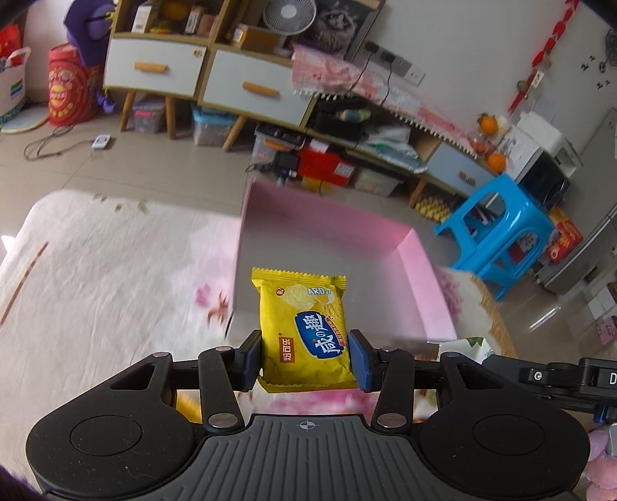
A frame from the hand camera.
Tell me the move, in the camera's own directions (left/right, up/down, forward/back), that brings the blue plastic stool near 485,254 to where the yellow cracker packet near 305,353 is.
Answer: 704 millimeters left, 91 millimeters down and 851 millimeters back
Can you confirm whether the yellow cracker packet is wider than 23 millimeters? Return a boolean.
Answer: true
